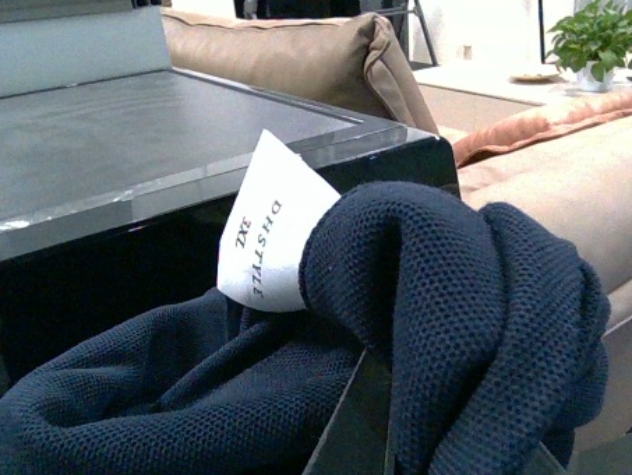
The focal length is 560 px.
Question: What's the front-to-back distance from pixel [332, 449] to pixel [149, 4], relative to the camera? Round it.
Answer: 63 centimetres

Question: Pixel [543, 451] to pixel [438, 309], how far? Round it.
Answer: 2 centimetres

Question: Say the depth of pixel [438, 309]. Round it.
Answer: 7 centimetres

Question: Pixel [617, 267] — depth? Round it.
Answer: 54 centimetres

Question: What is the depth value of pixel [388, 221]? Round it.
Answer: 8 centimetres

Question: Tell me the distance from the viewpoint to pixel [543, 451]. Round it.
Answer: 6 centimetres

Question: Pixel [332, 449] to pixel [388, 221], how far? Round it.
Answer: 3 centimetres

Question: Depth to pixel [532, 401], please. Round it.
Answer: 6 centimetres

